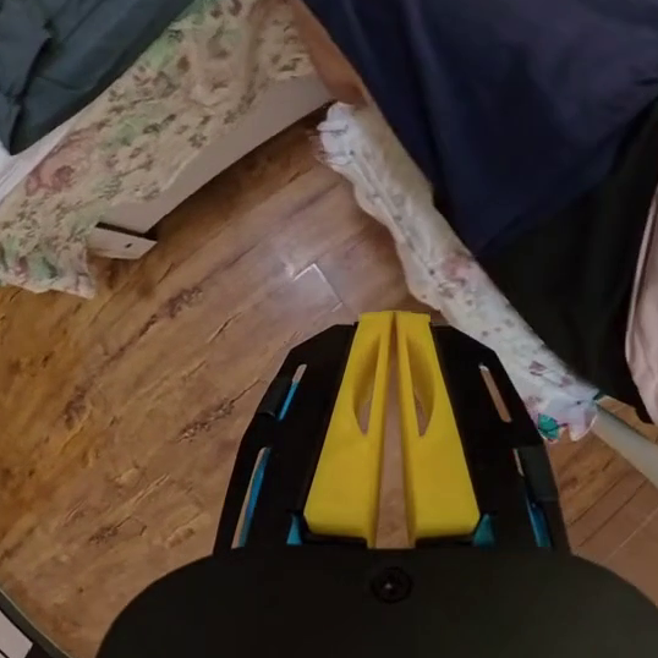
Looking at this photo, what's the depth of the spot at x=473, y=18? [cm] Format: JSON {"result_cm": 17}
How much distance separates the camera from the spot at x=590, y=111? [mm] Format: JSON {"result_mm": 157}
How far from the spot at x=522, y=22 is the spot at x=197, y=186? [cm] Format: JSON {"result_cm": 76}
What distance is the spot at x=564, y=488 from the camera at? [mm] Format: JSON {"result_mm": 850}
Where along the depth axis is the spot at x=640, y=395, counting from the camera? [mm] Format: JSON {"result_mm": 205}
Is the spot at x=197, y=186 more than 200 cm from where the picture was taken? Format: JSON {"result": false}
